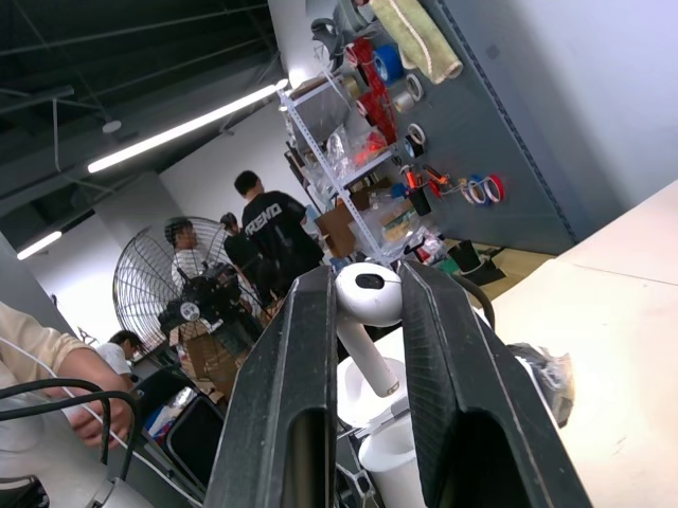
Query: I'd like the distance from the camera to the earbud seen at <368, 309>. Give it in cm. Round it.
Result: 10 centimeters.
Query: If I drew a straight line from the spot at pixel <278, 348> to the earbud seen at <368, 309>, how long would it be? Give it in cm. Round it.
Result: They're about 3 centimeters apart.
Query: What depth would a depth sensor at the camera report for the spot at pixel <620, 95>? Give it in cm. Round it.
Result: It's about 94 centimeters away.
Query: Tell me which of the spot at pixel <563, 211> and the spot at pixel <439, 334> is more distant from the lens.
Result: The spot at pixel <563, 211> is further away.
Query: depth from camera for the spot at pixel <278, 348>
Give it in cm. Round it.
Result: Depth: 7 centimeters.
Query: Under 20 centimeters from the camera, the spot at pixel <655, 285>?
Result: No
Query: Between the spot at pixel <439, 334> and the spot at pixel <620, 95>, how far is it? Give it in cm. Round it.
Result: Somewhere around 114 centimeters.
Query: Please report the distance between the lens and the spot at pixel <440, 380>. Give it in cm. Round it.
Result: That's 6 centimeters.
